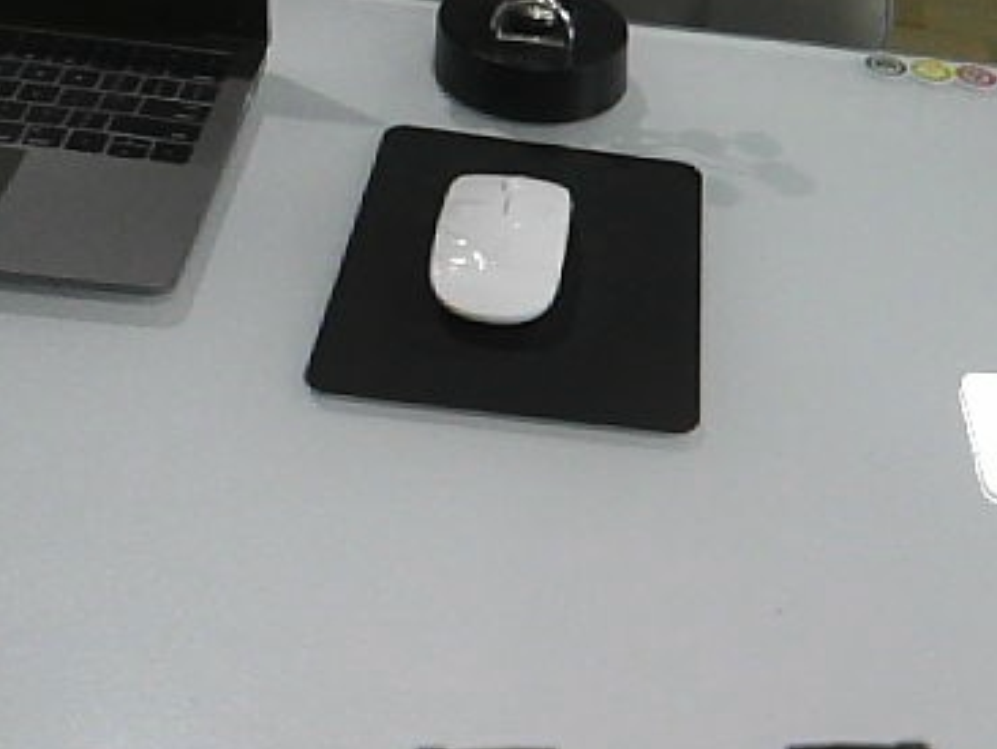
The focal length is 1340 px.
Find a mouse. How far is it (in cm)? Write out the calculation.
Position in the image: (497, 260)
Endpoints: (433, 236), (562, 259)
Size in the image = √((562 - 433)² + (259 - 236)²) = 131 px
Physical size ≈ 5.8 cm
Depth = focal length × physical size / size in the image = 1340 × 5.8 / 131 = 59.3 cm
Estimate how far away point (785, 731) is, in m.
0.46
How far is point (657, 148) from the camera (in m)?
0.71
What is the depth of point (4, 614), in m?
0.45
